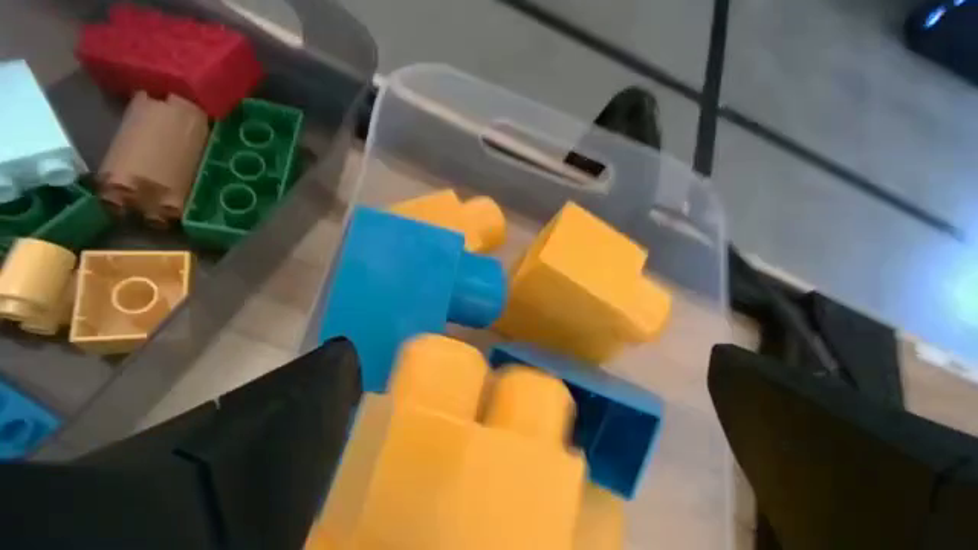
* **measured fingertip distance to the yellow brick at (x=586, y=306):** 8.3 centimetres
